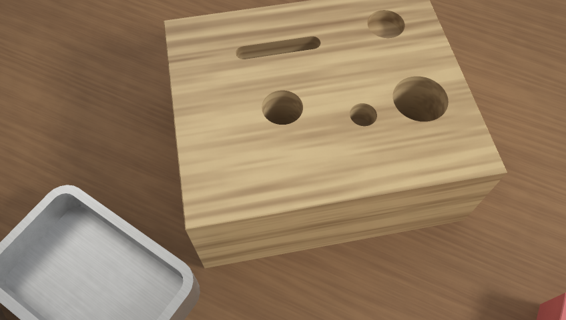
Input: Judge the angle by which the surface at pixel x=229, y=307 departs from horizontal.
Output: About 0 deg.
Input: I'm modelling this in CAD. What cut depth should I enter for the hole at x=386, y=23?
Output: About 0.9 centimetres.
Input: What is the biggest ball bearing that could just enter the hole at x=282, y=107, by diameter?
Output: About 2.2 centimetres.
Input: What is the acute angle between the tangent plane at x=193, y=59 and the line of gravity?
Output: About 90 deg.
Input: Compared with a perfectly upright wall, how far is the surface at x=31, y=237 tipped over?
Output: About 0 deg.
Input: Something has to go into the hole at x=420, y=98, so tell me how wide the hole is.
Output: About 3.0 centimetres.
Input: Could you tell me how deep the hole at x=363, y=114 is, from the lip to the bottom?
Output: About 1.5 centimetres.
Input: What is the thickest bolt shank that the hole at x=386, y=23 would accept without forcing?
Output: About 2.2 centimetres.
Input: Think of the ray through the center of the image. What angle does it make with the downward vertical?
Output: About 28 deg.
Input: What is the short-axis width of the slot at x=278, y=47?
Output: About 1.0 centimetres.
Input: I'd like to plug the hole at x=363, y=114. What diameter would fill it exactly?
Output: About 1.4 centimetres.
